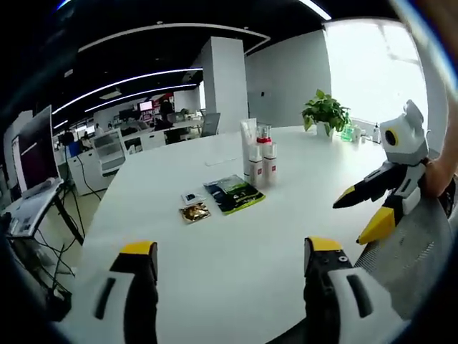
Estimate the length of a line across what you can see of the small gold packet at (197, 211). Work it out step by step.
True size ≈ 6.0 cm
Endpoints: (182, 217), (207, 208)
Size in the image = √((207 - 182)² + (217 - 208)²) = 27 px
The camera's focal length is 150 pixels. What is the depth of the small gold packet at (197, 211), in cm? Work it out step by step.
Depth = focal length × true size / size in the image = 150 × 6.0 / 27 = 33.3 cm
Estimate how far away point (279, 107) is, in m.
2.921
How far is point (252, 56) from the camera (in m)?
3.081
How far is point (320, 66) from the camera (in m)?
1.777
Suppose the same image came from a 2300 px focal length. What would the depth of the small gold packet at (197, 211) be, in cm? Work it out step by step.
Depth = focal length × true size / size in the image = 2300 × 6.0 / 27 = 511.1 cm
